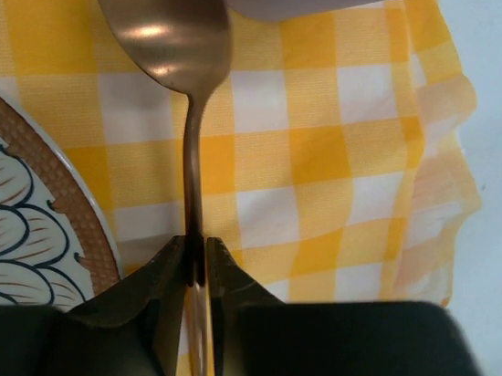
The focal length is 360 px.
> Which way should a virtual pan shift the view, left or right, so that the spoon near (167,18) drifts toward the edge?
right
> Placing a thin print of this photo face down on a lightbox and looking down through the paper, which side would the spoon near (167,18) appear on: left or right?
right
